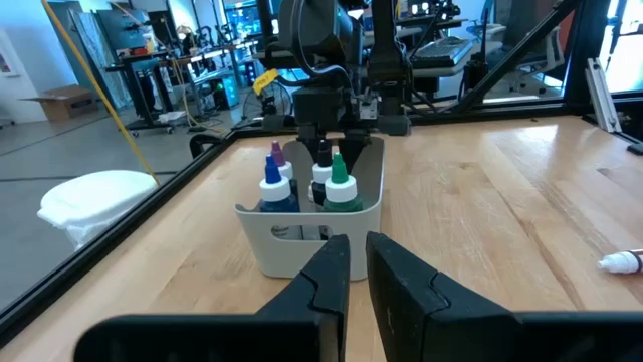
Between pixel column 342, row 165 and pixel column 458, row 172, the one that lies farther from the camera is pixel column 458, row 172.
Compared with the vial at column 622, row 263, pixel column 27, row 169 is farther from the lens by 119.9 inches.
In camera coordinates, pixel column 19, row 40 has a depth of 176.9 inches.
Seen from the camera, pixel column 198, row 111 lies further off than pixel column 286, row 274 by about 150.7 inches.
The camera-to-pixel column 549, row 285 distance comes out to 10.9 inches.
